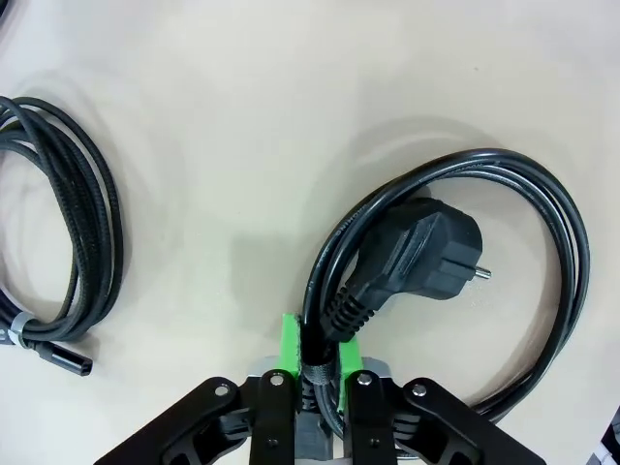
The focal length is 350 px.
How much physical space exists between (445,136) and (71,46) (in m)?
0.184

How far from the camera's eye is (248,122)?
13.7 centimetres

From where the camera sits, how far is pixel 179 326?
163mm

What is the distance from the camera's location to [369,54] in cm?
12.8

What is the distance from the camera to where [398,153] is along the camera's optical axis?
13.9 centimetres

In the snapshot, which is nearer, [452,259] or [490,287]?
[452,259]

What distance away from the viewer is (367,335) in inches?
6.34

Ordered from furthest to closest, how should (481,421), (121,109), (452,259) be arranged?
(121,109) > (452,259) > (481,421)

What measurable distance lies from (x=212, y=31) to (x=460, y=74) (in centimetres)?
10.7

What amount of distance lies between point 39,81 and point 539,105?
24.9cm

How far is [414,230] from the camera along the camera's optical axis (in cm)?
11.3

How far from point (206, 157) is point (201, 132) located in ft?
0.037

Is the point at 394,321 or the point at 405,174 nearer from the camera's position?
the point at 405,174

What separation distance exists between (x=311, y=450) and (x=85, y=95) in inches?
7.91

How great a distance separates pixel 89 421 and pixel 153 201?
0.565 feet

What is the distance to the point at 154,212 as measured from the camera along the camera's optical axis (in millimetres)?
148

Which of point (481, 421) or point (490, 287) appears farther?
point (490, 287)

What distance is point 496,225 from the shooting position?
0.143 m

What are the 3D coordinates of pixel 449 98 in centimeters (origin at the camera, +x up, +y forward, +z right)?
(6.0, 13.2, 5.8)

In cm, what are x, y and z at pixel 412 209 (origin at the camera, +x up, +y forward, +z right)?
(1.1, 11.9, 3.5)

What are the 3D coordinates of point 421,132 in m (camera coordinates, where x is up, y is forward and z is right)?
(0.045, 0.136, 0.046)

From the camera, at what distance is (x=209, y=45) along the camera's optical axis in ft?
0.420

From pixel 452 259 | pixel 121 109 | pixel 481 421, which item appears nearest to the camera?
pixel 481 421
